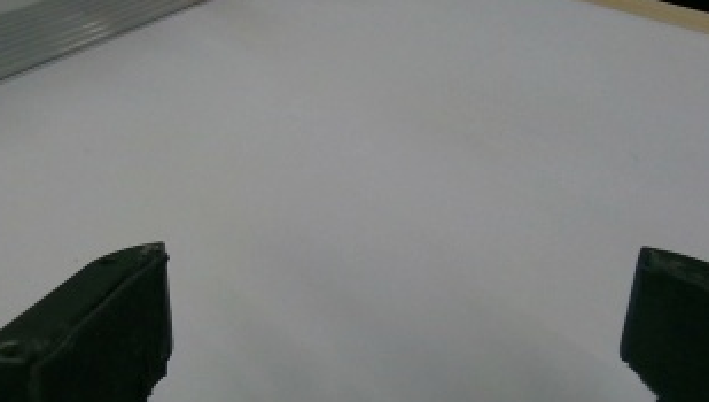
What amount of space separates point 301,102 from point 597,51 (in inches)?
7.49

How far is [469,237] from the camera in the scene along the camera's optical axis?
0.679 ft

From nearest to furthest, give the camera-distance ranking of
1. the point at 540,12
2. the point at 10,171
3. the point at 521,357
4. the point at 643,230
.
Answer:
the point at 521,357 → the point at 643,230 → the point at 10,171 → the point at 540,12

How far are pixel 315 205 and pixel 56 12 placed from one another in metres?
0.29

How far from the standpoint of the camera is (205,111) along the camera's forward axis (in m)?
0.28

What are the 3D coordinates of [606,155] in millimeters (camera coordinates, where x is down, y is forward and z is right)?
(-22, 245, 123)

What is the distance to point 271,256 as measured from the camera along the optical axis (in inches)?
7.92

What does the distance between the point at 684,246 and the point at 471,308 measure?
95 mm

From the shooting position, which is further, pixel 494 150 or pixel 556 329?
pixel 494 150

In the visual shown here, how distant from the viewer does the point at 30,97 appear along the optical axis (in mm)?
291

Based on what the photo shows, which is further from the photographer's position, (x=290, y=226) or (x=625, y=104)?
(x=625, y=104)

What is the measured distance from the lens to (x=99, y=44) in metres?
0.34

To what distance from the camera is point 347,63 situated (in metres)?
0.31

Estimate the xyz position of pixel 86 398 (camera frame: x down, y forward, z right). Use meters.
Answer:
(0.025, 0.061, -0.034)

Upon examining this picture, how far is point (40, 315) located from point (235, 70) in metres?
0.27

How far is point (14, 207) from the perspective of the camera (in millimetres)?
223

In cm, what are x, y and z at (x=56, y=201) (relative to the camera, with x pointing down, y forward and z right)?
(0.0, 22.6, -13.7)

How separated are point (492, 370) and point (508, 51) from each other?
22.4 centimetres

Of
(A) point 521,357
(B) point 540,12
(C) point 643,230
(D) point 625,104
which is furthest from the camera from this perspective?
(B) point 540,12

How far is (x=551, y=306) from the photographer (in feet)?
0.60

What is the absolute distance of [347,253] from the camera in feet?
0.66

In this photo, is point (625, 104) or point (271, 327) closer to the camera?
point (271, 327)

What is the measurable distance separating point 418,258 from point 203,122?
14.3cm
